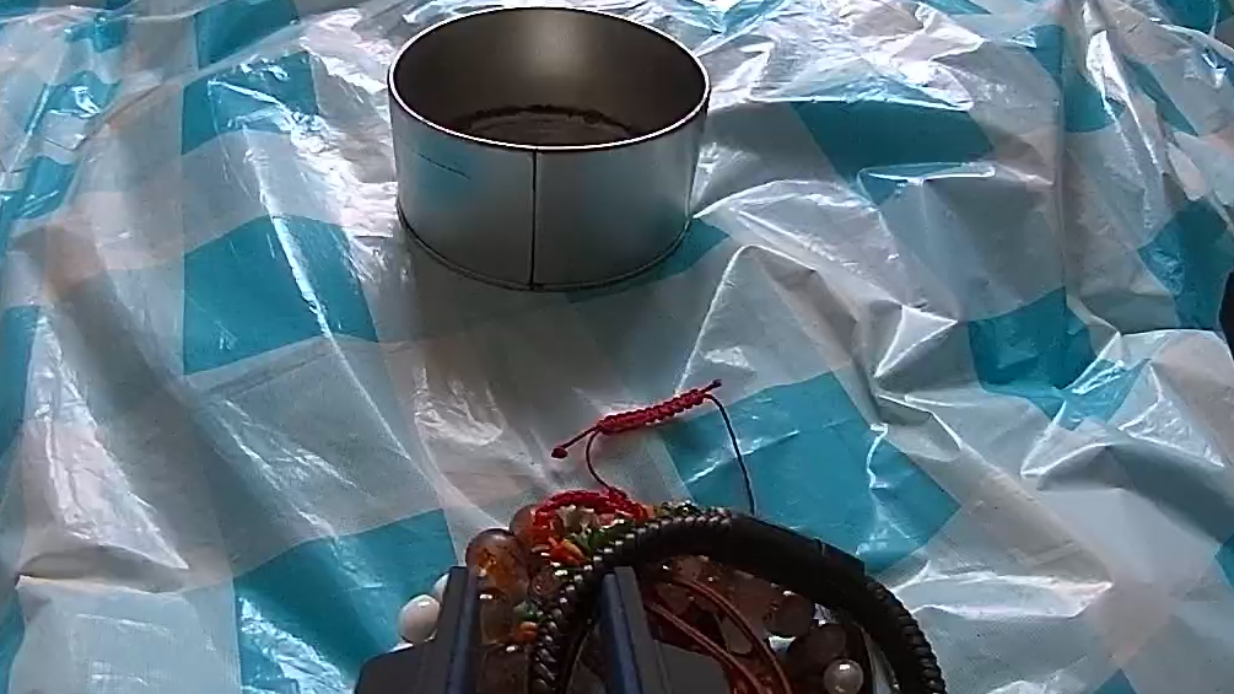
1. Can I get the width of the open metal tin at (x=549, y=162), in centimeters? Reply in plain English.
It measures about 8.8 cm.
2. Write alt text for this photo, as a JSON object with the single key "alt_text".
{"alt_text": "Gripper jaws over a pile of beaded and braided bracelets, with an empty round metal container beyond them on a crinkled blue and white checked plastic sheet."}
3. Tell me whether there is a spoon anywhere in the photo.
No, there isn't.
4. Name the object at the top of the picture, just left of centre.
A round, open metal tin
